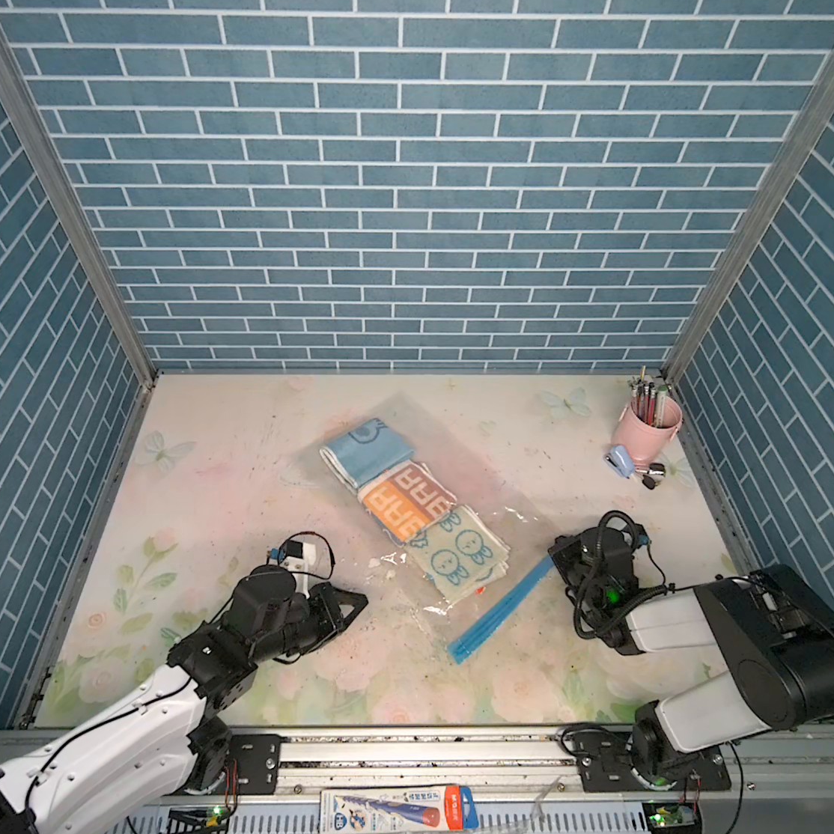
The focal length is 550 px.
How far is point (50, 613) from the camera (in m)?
0.93
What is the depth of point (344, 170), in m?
0.92
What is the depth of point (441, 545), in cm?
94.4
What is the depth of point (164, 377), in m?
1.24
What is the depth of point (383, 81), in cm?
81.7
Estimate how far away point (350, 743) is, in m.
0.79
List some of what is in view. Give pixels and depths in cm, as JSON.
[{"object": "red blue packaged item", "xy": [421, 808], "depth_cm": 71.1}, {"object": "small blue white eraser", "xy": [618, 457], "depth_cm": 105.1}, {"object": "pink pen cup", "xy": [646, 427], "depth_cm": 101.1}, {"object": "small metal binder clip", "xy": [655, 469], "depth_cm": 106.1}]
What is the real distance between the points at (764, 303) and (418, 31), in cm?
73.7
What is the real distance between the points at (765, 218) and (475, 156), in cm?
52.9
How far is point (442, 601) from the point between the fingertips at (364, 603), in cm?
14.3
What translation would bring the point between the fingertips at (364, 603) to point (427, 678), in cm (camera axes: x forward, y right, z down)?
2.0, 9.4, 12.0
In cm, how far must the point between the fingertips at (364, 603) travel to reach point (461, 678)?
18.9
